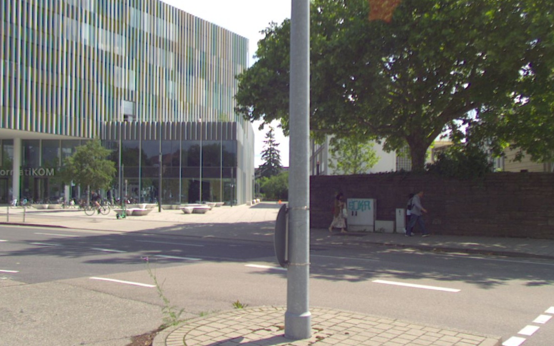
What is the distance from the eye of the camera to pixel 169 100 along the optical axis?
230ft

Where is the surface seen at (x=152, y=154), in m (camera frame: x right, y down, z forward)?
(-15.21, -2.15, 60.23)

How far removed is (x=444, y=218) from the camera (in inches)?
771

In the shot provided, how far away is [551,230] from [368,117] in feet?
35.8

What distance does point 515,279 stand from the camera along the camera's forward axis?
9.31 metres

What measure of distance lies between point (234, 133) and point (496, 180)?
44.0 metres

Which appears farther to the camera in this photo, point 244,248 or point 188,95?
point 188,95

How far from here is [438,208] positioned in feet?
64.5

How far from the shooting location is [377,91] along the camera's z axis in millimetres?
16448

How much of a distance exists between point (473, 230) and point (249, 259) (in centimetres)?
1082

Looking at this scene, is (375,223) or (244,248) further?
(375,223)

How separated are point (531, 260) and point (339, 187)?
9.47 metres

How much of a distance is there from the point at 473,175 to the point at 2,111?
47600mm

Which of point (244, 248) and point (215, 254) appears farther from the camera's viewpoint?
point (244, 248)

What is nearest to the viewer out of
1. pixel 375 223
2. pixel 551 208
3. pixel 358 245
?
pixel 358 245

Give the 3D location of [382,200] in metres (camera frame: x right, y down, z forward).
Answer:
(4.30, 1.09, 20.78)

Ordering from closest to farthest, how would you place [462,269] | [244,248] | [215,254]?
[462,269] < [215,254] < [244,248]

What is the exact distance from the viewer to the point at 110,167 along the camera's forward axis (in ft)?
134

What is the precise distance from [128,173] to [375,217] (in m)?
45.5

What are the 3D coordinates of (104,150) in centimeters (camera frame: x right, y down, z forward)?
(-1455, -184, 4110)

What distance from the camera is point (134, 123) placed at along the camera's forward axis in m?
60.1

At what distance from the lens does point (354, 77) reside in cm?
1566

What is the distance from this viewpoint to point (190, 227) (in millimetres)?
24242
